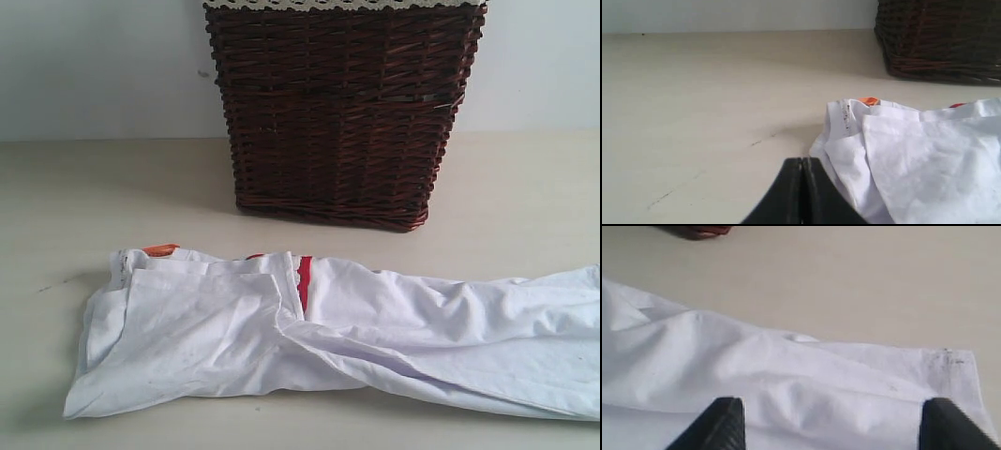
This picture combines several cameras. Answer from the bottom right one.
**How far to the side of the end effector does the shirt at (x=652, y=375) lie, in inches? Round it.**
Left 4 inches.

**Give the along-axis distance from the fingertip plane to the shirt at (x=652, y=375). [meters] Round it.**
About 0.18 meters.

